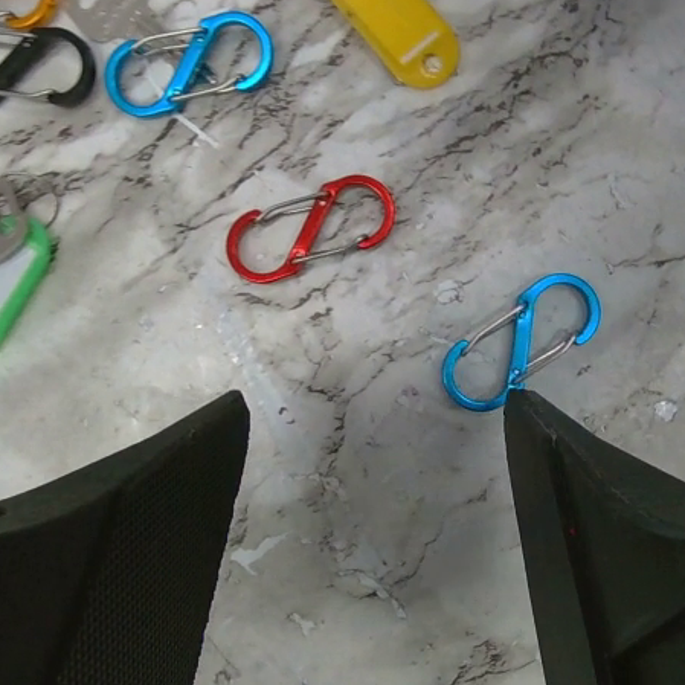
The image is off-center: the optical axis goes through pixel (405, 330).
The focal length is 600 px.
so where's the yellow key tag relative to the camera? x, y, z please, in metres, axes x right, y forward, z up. (-0.007, 0.173, 0.096)
